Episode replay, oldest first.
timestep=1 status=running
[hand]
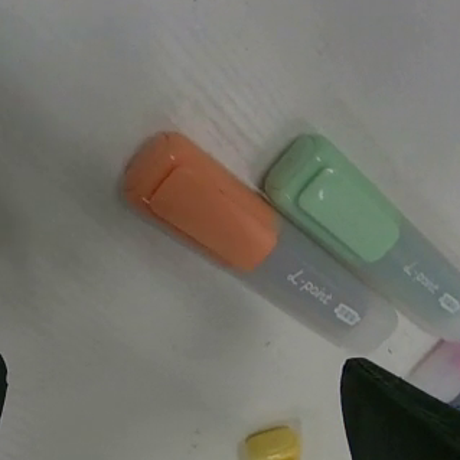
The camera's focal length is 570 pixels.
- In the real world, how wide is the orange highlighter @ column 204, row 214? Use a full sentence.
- Width-wise, the orange highlighter @ column 204, row 214 comes in at 21 mm.
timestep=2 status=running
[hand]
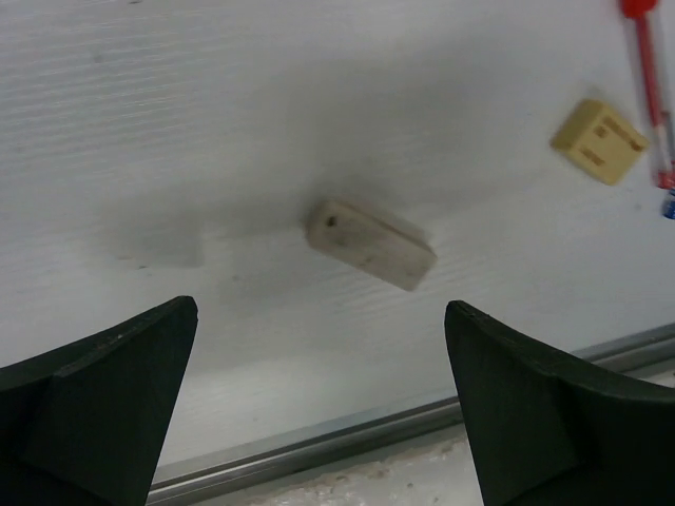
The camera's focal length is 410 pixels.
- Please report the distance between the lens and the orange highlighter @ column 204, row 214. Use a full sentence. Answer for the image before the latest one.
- The camera's distance to the orange highlighter @ column 204, row 214 comes out to 152 mm.
